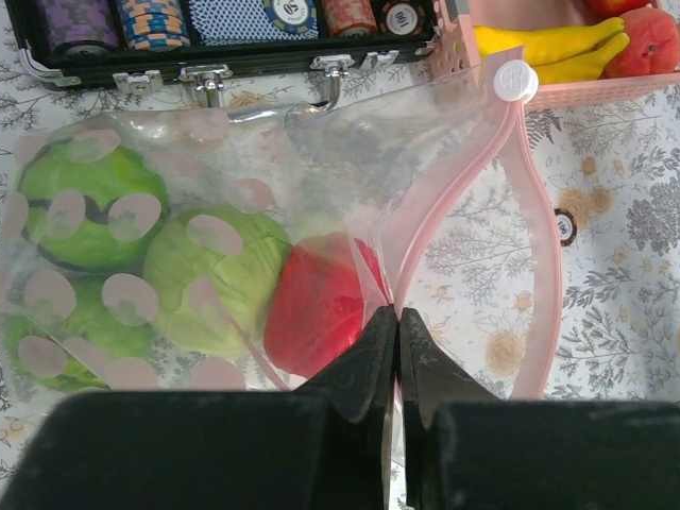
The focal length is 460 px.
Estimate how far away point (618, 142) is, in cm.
51.8
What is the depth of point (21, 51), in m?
0.277
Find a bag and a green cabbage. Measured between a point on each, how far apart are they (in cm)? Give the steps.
Bag: pixel (215, 234), depth ≈ 26.0 cm
Green cabbage: pixel (243, 275), depth ≈ 26.3 cm
Offset across the image ≈ 2.8 cm
Depth offset = 26.3 − 26.0 = 0.3 cm
Total distance = √(offset across the image² + depth offset²) = √(2.8² + 0.3²) = 2.8 cm
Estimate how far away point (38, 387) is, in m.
0.293
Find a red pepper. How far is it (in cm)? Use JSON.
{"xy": [316, 321], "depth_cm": 24.9}
